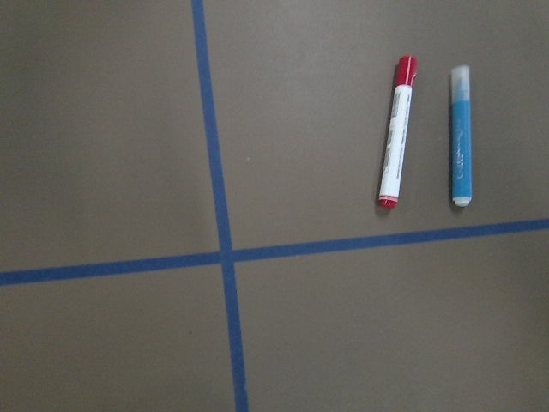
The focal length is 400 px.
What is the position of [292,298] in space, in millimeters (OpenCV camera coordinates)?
(14, 74, 327)

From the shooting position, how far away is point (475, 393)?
0.338 m

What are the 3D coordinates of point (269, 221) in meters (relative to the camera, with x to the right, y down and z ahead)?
(-0.004, 0.012, 0.333)

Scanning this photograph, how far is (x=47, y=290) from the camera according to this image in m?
0.301

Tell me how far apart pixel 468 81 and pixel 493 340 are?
0.236 m

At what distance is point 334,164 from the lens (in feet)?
1.146

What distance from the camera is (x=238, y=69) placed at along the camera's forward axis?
34.9 cm

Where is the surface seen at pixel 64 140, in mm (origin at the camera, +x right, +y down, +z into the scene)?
(-168, -54, 318)

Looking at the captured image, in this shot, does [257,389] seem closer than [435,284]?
Yes

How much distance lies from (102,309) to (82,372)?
0.154 feet

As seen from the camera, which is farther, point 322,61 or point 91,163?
point 322,61

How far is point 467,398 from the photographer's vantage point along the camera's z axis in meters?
0.336

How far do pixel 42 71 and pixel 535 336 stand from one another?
0.480m

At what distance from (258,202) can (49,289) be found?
17.4 cm

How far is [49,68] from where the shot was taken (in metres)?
0.324

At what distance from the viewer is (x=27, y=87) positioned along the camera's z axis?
0.320 metres

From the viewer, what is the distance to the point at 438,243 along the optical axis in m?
0.353

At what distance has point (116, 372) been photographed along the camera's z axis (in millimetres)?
299

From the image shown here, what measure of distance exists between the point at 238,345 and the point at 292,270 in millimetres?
73

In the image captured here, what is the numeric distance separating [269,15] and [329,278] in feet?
0.788
